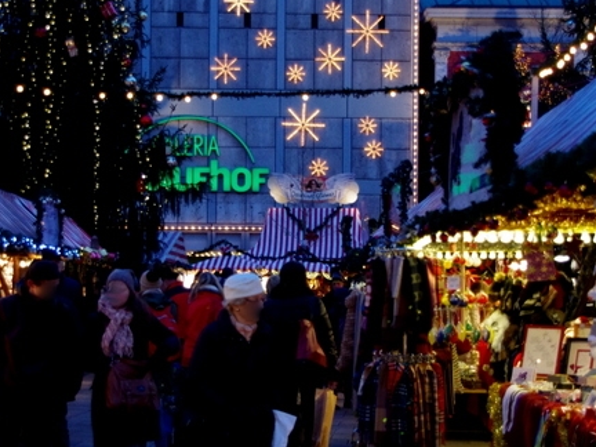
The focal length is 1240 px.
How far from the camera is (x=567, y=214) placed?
35.3 ft

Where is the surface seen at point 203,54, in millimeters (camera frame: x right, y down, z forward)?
(-3162, -5649, 41675)

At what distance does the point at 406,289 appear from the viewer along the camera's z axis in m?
9.79

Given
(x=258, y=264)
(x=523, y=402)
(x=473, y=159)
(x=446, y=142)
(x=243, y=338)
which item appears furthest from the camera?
(x=258, y=264)

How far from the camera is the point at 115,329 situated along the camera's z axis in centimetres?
774

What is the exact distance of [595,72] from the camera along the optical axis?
21292mm

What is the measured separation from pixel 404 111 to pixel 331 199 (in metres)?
8.39

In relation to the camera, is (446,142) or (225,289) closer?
(225,289)

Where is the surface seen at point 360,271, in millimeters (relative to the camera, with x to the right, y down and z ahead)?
(1027, 780, 20372)

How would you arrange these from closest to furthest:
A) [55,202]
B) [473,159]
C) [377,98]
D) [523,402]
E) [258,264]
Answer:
[523,402]
[473,159]
[55,202]
[258,264]
[377,98]

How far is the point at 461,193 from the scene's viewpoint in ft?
38.0

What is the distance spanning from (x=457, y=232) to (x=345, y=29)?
31329mm

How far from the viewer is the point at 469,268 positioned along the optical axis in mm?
19155

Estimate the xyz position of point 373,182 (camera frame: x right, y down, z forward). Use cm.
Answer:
(249, -135, 4135)

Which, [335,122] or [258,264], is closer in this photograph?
[258,264]

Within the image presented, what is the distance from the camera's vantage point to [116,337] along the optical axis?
25.4 feet

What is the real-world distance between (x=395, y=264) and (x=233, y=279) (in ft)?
13.0

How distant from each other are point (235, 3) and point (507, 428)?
35.1 meters

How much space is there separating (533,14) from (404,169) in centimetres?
1789

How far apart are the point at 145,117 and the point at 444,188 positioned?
39.1ft

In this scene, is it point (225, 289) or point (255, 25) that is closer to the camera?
point (225, 289)

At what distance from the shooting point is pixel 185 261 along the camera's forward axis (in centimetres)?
3042

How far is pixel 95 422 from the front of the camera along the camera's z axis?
781 centimetres
